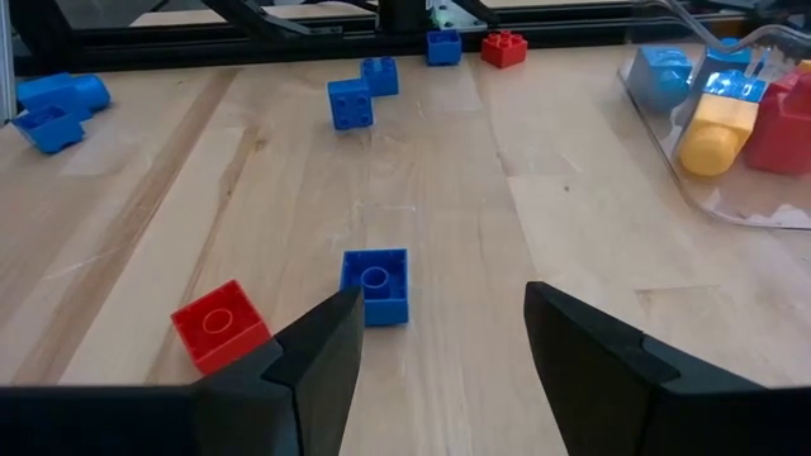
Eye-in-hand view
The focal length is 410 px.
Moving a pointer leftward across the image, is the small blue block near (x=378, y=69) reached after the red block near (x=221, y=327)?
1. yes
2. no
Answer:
2.
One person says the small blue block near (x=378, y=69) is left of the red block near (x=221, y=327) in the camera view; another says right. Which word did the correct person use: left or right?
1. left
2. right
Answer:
2.
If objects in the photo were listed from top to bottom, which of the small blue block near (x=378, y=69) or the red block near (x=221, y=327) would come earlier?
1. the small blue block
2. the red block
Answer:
1.
